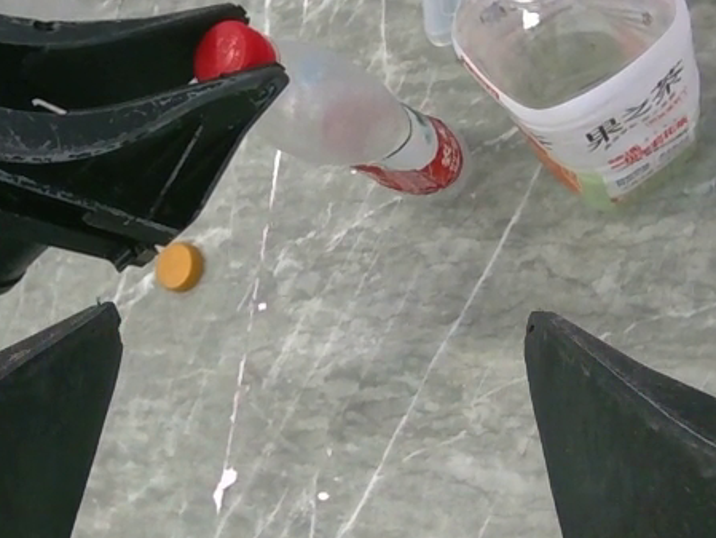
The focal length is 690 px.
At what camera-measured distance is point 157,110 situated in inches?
9.76

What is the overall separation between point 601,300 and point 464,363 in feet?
0.305

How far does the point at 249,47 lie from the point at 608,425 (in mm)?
221

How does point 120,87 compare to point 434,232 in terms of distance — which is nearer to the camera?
point 120,87

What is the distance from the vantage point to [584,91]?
0.875 ft

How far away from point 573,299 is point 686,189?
9.1cm

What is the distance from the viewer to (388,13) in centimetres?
51.9

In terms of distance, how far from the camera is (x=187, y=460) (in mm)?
532

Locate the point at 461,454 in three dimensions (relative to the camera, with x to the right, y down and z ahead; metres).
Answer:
(0.064, 0.114, 0.438)

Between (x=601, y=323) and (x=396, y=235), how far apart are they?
5.83 inches

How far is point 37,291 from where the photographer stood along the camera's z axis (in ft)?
2.116

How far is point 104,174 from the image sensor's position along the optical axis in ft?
0.805

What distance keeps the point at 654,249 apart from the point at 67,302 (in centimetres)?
48.9

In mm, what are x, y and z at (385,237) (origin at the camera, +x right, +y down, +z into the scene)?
(19, -23, 488)

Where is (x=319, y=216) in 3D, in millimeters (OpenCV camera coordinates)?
(-29, -40, 516)

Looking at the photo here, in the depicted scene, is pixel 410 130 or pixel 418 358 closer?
pixel 410 130

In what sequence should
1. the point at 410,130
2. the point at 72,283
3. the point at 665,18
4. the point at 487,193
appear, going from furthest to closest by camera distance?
the point at 72,283 → the point at 487,193 → the point at 410,130 → the point at 665,18

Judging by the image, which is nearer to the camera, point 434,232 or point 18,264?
point 18,264

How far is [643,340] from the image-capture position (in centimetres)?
40.1

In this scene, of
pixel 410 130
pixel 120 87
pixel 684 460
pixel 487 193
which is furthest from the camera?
pixel 487 193

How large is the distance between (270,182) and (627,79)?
328mm

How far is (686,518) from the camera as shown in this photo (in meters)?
0.079

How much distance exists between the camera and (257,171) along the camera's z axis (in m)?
0.550
